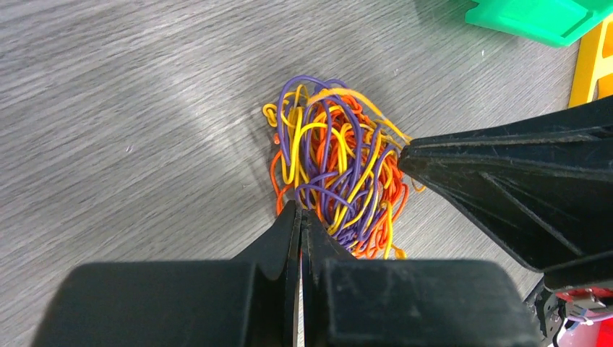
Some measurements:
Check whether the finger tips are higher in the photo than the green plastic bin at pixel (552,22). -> No.
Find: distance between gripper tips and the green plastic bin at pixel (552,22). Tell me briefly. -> Looks like 21.7 cm.
